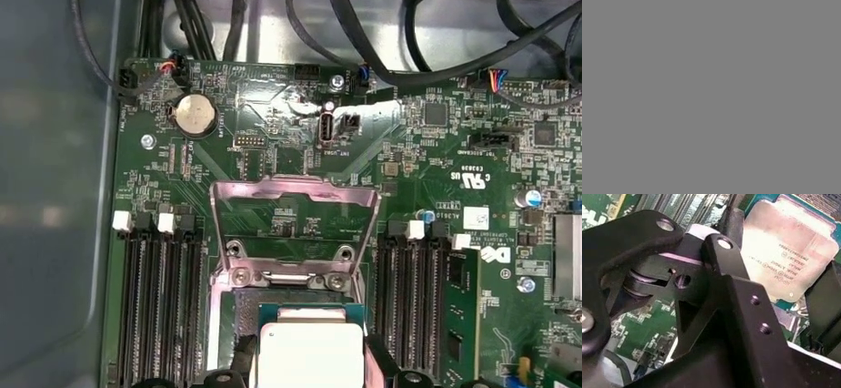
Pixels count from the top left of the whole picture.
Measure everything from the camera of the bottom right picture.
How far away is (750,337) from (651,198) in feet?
0.369

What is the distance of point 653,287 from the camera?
10.9 centimetres

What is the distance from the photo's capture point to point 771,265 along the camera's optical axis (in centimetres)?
15.0

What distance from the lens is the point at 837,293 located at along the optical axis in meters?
0.134

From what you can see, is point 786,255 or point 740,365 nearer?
point 740,365

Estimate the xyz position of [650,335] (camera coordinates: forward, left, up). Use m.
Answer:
(0.228, 0.040, -0.030)

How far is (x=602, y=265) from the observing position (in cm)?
8.4

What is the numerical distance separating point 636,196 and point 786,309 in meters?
0.093

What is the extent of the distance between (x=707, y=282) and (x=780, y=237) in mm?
48

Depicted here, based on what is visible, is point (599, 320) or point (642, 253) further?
point (642, 253)

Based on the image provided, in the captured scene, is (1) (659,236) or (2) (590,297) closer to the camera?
(2) (590,297)

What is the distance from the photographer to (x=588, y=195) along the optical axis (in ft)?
0.571

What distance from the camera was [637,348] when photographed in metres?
0.237

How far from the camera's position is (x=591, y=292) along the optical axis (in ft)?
0.246

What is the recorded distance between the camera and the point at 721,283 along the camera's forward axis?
9.5 cm

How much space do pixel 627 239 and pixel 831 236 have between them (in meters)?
0.093

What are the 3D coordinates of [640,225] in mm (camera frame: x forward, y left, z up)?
(104, 22, 20)
